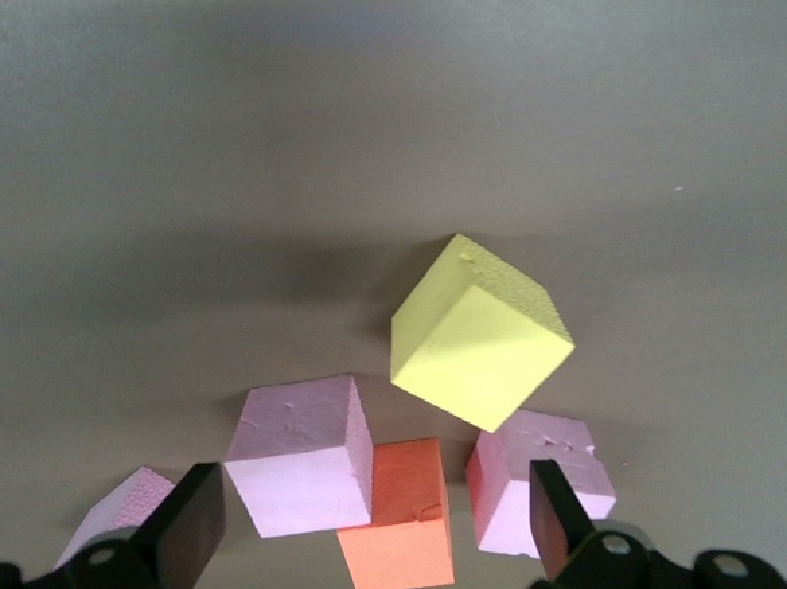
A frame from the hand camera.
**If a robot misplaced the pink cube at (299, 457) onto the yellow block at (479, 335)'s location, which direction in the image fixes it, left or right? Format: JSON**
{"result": "left"}

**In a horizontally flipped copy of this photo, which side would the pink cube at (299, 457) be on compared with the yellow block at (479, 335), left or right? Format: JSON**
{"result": "right"}

